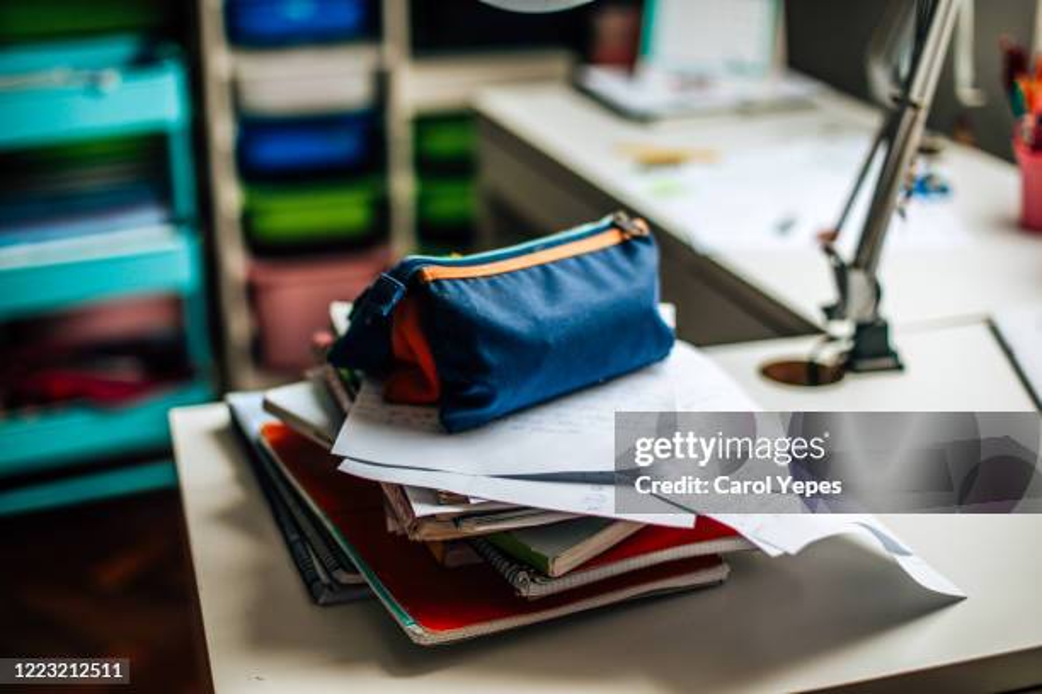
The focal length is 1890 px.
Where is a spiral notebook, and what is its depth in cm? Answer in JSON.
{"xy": [436, 584], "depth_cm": 109.7}
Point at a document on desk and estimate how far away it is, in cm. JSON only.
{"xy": [538, 427], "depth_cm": 116.0}
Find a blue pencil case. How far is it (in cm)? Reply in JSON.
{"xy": [509, 324], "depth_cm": 114.6}
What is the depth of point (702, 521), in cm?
112.5
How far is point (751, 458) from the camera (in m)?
1.16
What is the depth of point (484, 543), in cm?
110.6
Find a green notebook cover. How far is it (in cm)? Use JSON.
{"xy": [554, 541], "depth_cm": 108.4}
